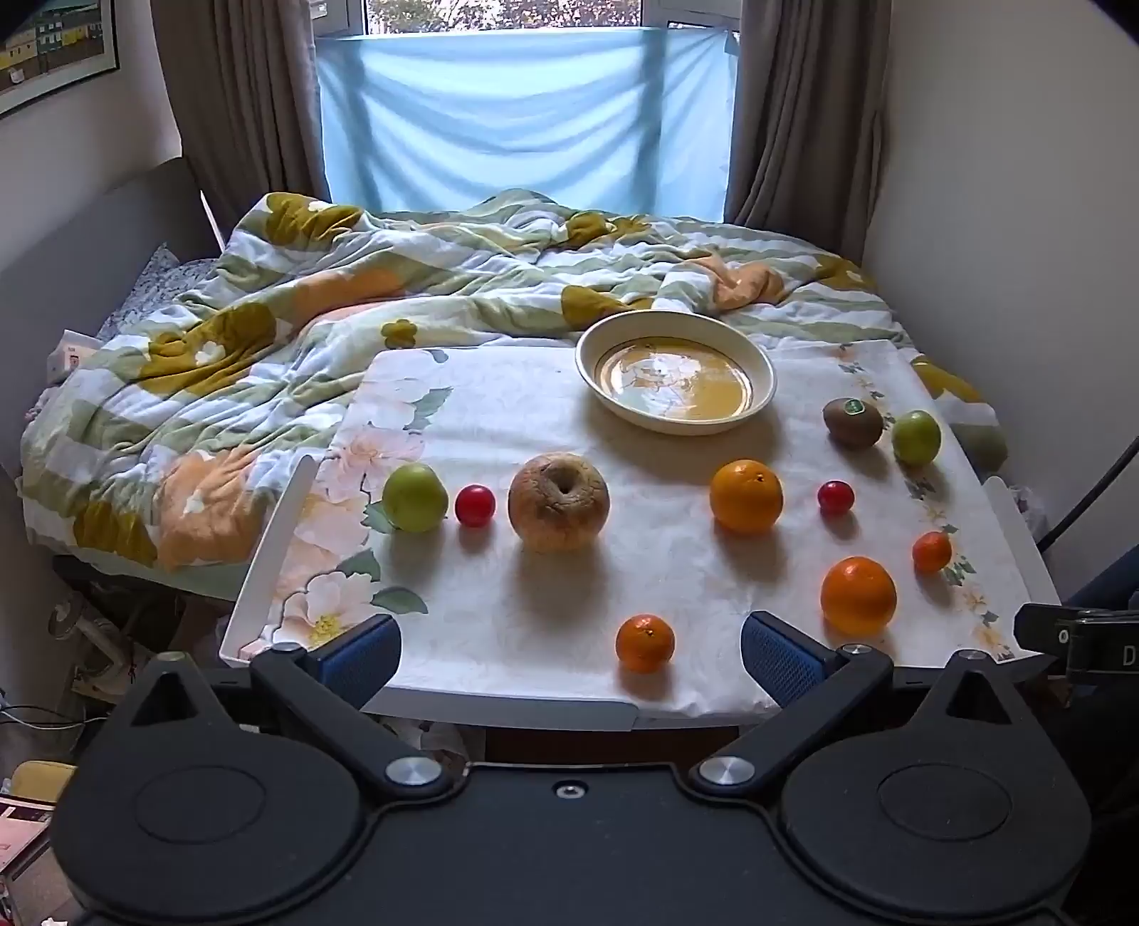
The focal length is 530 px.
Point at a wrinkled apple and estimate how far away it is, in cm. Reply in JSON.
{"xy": [559, 503], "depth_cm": 34.3}
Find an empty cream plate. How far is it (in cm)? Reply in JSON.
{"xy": [675, 382], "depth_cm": 51.0}
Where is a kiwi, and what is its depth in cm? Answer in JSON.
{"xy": [853, 422], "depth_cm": 43.9}
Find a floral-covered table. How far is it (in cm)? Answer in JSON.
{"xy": [499, 399], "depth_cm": 49.7}
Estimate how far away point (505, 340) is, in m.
0.89
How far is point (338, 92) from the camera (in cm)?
116.5
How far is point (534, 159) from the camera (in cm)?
139.5
